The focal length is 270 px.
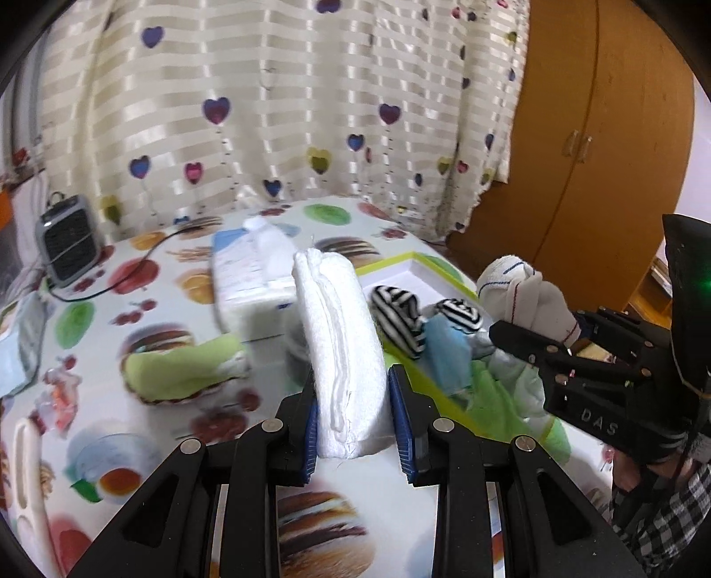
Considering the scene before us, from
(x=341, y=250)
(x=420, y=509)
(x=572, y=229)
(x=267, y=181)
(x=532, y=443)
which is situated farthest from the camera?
(x=572, y=229)

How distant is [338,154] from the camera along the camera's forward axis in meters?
0.61

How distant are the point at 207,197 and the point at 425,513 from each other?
2.078 feet

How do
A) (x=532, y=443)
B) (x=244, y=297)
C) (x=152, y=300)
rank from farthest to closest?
(x=152, y=300)
(x=244, y=297)
(x=532, y=443)

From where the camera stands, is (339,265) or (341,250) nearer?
(339,265)

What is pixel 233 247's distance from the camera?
26.8 centimetres

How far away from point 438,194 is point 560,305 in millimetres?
907

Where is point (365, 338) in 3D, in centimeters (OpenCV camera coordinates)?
(0.5, 1.5, 11.5)

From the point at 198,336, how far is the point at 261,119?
46.2cm

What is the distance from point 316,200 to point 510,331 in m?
0.51

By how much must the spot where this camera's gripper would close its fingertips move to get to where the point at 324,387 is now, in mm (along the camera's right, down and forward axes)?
(-11, -3, -33)

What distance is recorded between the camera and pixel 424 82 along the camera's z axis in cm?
58.0

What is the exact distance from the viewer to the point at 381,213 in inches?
21.67

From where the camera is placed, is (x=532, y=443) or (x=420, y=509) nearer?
(x=532, y=443)

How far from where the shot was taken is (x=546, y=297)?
13.4 cm

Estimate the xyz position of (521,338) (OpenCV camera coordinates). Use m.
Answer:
(0.096, 0.021, 0.135)

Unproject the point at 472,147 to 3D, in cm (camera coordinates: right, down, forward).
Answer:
(40.4, -52.6, 76.6)

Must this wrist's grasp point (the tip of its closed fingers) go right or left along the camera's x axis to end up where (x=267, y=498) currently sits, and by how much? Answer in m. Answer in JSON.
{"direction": "left", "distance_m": 0.020}

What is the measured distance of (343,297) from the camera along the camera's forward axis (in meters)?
0.12

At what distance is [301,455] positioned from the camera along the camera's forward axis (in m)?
0.07

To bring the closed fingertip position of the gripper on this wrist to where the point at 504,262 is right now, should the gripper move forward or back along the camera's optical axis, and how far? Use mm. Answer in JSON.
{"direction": "forward", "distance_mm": 26}

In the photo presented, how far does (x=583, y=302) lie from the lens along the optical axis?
708mm

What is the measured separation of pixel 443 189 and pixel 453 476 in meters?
1.03

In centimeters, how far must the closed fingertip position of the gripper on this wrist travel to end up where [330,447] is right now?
4.5

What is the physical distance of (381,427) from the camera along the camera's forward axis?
0.320 feet

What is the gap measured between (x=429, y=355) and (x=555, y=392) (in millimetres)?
173

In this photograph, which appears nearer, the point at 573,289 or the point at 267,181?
the point at 267,181
